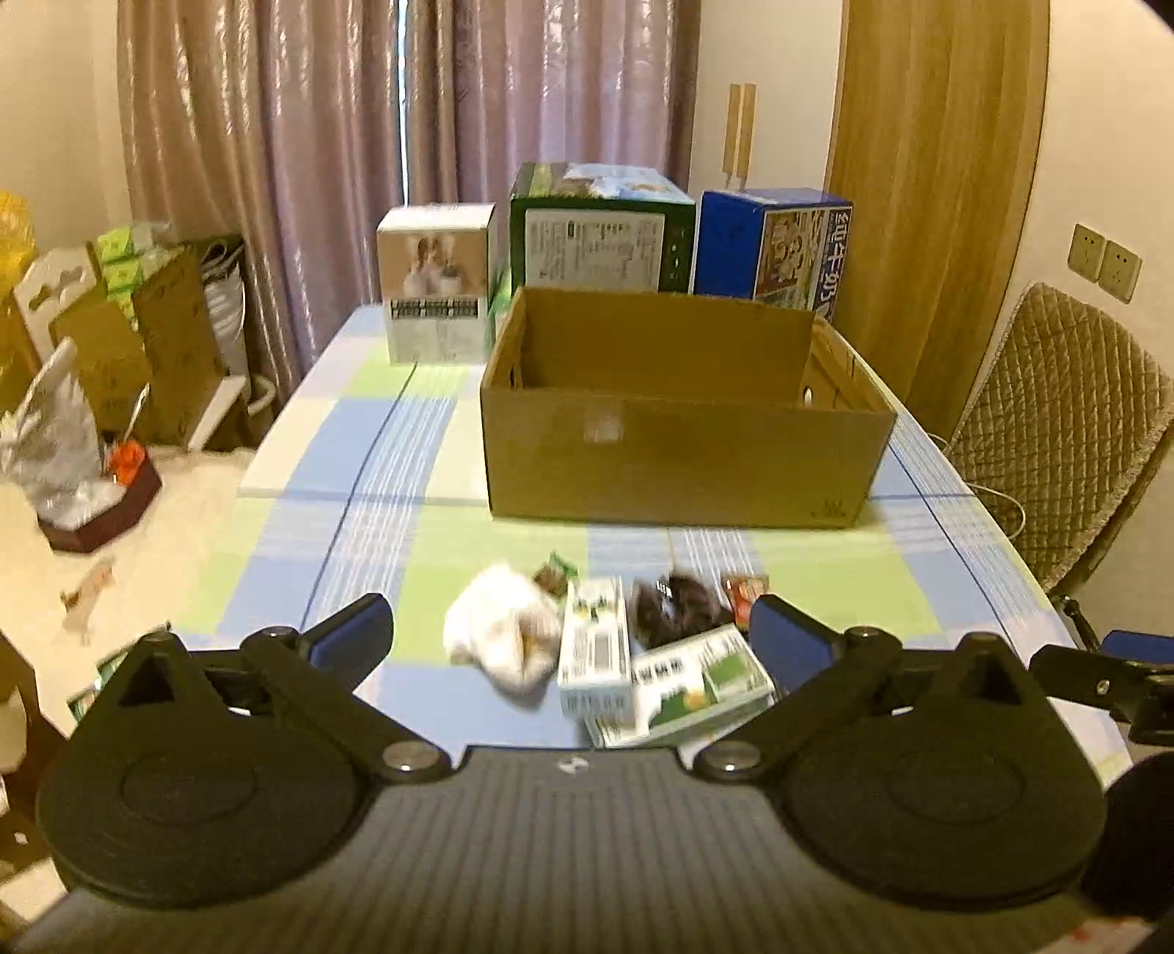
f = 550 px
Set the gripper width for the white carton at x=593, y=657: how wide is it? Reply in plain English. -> The width of the white carton at x=593, y=657 is 3.9 centimeters.
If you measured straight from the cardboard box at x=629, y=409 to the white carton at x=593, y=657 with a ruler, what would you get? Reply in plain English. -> Straight-line distance, the cardboard box at x=629, y=409 to the white carton at x=593, y=657: 18.5 centimeters.
